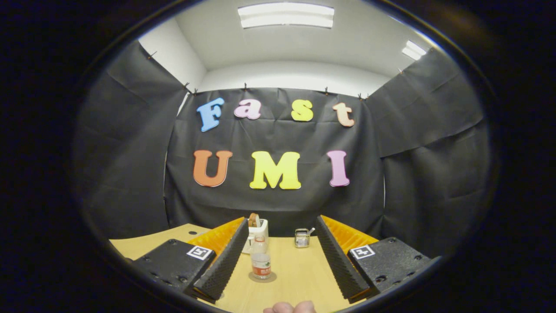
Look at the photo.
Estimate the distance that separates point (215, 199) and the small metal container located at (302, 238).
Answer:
The direct distance between point (215, 199) and the small metal container located at (302, 238) works out to 63.9 centimeters.
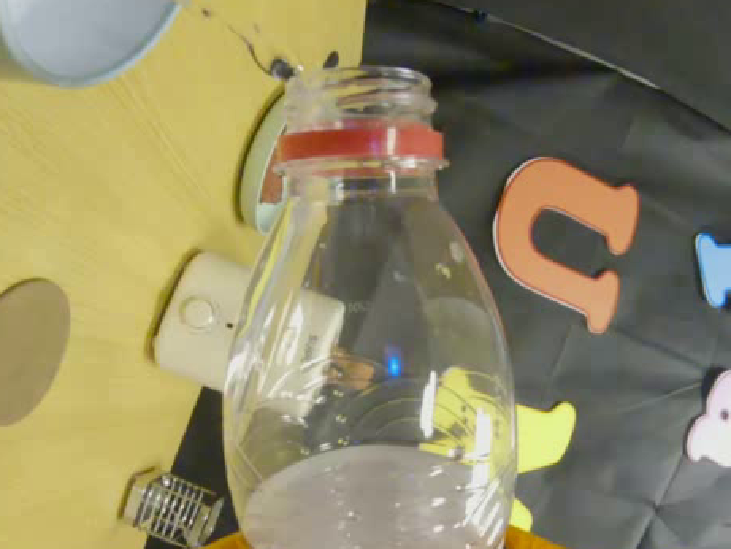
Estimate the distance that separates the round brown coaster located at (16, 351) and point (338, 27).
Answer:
The direct distance between the round brown coaster located at (16, 351) and point (338, 27) works out to 64.5 centimeters.
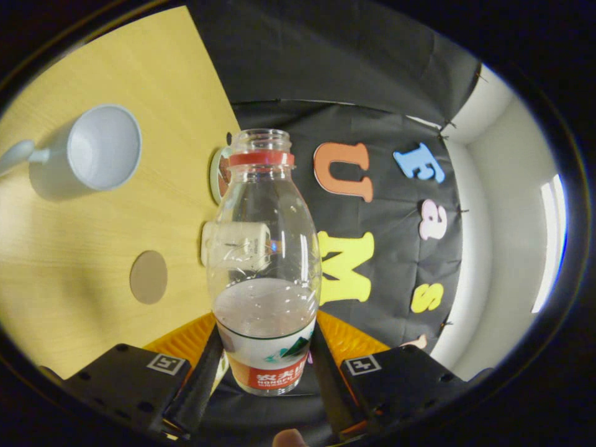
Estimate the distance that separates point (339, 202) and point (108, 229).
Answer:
The direct distance between point (339, 202) and point (108, 229) works out to 83.7 centimeters.
